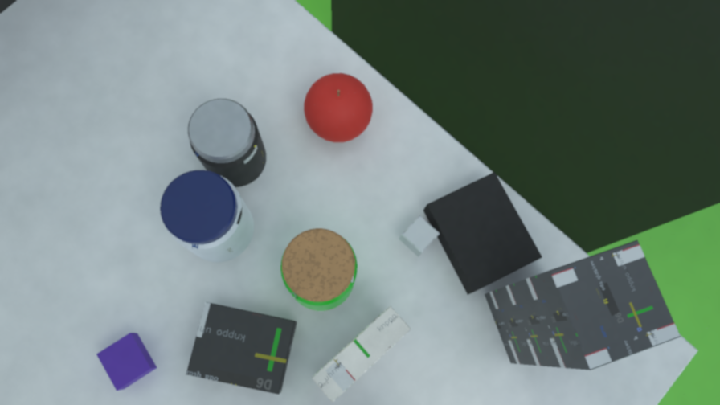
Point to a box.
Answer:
(242, 348)

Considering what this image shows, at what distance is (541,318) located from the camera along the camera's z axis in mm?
486

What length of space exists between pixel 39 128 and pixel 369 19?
84.4cm

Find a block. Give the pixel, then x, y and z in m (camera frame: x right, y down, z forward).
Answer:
(419,235), at (0.060, 0.034, 0.614)

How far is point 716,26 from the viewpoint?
27.73 inches

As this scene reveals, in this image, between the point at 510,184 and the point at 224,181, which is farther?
the point at 510,184

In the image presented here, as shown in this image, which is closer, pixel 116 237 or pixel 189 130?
pixel 189 130

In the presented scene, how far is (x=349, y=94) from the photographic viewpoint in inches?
23.85

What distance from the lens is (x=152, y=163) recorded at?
649 mm

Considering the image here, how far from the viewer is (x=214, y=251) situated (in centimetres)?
56.1

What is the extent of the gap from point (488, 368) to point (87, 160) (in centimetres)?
47.1

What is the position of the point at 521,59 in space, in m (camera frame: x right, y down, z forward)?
(0.276, -0.243, 1.036)

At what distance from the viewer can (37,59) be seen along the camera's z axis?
0.671 metres

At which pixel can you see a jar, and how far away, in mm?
(227, 141), 557 mm

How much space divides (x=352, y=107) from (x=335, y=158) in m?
0.073

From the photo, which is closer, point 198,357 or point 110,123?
point 198,357

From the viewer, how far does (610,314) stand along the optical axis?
43.1 cm

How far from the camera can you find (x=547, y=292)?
455 millimetres

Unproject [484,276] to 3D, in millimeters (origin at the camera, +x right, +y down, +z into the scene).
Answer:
(123, 74, 605)

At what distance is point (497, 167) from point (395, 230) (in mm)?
857
